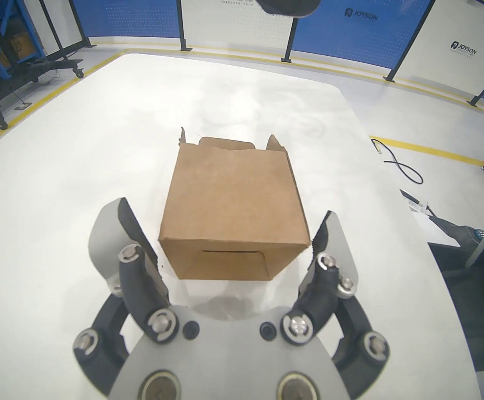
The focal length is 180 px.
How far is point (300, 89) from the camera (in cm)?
43.0
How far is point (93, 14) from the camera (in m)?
2.17
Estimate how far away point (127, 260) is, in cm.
7.6
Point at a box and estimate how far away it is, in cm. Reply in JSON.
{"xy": [234, 221], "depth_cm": 9.7}
